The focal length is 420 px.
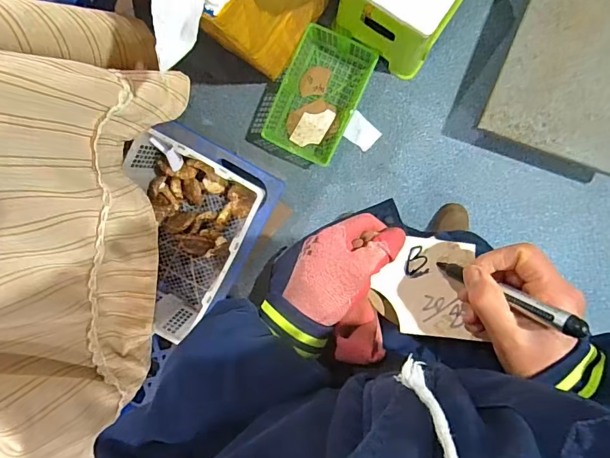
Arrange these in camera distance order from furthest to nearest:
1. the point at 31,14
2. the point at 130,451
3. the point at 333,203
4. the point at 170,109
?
the point at 333,203 > the point at 170,109 > the point at 31,14 > the point at 130,451

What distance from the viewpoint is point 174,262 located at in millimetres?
1214

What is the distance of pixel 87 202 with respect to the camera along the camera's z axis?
2.807 ft

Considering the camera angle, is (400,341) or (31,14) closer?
(400,341)

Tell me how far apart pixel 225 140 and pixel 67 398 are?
78.6cm

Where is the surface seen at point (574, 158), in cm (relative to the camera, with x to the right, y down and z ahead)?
(69.0, -18.0, 107.7)

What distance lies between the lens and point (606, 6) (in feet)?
3.31

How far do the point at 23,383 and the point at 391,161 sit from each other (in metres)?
1.06

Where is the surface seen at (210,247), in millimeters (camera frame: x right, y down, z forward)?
(-261, 51, 1165)

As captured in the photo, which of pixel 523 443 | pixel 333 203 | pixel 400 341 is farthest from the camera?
pixel 333 203

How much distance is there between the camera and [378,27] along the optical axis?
3.319ft

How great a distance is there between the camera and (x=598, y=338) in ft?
1.03

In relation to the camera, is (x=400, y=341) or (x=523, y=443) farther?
(x=400, y=341)

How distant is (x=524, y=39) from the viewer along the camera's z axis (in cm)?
104.3

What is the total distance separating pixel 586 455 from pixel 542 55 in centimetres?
113.0

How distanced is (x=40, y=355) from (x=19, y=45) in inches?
25.61

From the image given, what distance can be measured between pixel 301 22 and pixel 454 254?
0.88 m

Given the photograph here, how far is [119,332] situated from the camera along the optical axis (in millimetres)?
1091

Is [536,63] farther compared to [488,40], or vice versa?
[488,40]

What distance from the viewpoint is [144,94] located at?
87.1 cm

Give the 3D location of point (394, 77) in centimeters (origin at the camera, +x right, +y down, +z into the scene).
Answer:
(25.8, -43.5, 120.9)

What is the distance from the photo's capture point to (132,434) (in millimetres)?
299

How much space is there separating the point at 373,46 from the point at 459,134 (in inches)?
13.98
